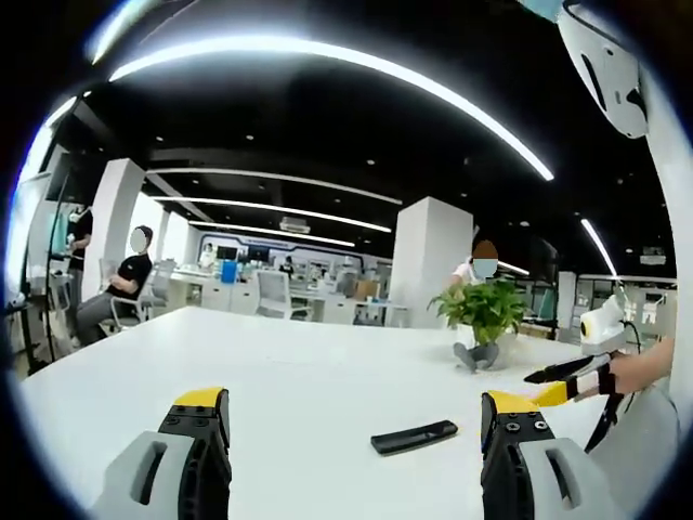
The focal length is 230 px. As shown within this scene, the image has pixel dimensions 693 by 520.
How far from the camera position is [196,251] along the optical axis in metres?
4.39

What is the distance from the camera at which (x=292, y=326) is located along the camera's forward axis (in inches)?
38.28

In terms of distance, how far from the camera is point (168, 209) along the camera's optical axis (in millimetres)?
3901

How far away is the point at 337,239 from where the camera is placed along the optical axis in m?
4.98

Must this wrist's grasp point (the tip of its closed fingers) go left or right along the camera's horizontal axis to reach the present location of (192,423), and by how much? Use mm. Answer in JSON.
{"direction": "left", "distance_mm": 64}

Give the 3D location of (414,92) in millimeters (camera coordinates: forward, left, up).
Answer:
(1394, -461, 1566)

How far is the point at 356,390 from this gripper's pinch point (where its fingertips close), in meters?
0.37

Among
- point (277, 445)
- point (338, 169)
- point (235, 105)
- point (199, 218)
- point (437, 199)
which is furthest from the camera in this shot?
point (199, 218)

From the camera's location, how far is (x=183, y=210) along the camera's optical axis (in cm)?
421.5

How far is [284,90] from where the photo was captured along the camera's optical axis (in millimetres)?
1436

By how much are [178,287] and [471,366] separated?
298.3 cm

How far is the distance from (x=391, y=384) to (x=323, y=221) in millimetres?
4751

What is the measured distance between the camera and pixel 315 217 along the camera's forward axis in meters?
4.87

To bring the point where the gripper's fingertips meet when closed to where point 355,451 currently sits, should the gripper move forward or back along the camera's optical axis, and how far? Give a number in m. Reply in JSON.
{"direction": "forward", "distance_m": 0.125}

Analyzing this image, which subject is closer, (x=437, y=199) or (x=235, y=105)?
(x=235, y=105)

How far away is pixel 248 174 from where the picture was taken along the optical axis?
3.00m

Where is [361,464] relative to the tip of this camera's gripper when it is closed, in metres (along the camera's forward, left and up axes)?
(0.097, -0.005, -0.183)

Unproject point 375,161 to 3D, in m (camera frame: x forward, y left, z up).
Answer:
(2.601, -0.204, 1.483)

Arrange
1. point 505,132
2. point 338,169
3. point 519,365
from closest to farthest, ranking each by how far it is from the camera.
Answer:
point 519,365
point 505,132
point 338,169

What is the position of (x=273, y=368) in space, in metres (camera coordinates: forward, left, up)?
(0.486, 0.202, -0.209)

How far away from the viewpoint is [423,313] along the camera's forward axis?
10.147ft

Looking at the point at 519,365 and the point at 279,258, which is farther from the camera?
the point at 279,258

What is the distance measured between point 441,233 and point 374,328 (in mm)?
2508

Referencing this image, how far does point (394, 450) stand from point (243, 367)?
376mm

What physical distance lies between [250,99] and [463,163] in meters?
2.40

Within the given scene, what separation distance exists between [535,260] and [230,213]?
215.23 inches
